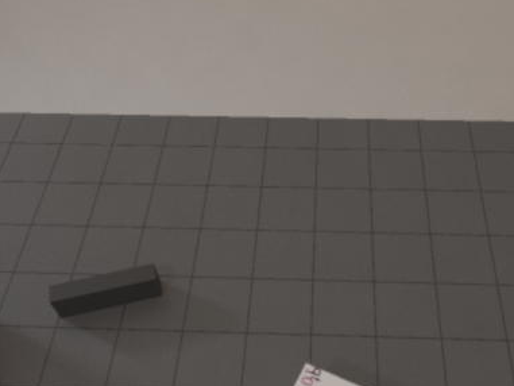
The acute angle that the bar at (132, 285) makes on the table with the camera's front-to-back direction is 83 deg.
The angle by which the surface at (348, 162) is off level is 0 deg.
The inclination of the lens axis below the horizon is 49 deg.
